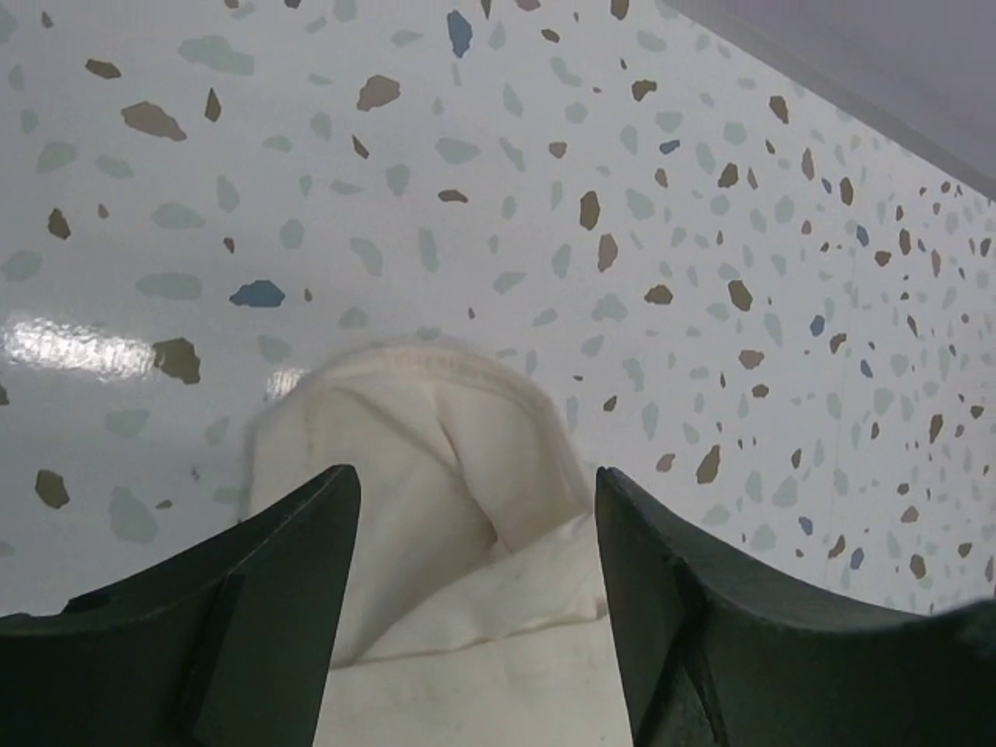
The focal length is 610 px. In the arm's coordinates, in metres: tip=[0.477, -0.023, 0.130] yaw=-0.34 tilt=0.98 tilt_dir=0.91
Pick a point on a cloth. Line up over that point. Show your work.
Cloth: pixel (475, 634)
Where the gripper would land: (365, 454)
Gap right in the picture ≈ 0.051 m
Gap up in the picture ≈ -0.081 m
Picture right, in the arm's axes = (cos(yaw), sin(yaw)) = (cos(-0.34), sin(-0.34)) = (0.943, -0.333)
Picture up, in the arm's axes = (-sin(yaw), cos(yaw)) = (0.333, 0.943)
Move = gap right × picture right + gap up × picture up = 0.051 × (0.943, -0.333) + (-0.081) × (0.333, 0.943) = (0.021, -0.093) m
Goal = tip + move = (0.477, -0.023) + (0.021, -0.093) = (0.498, -0.116) m
Distance to move = √(0.021² + (-0.093)²) = 0.095 m
Lined up already (within 0.02 m)? 0.095 ≥ 0.02, so no
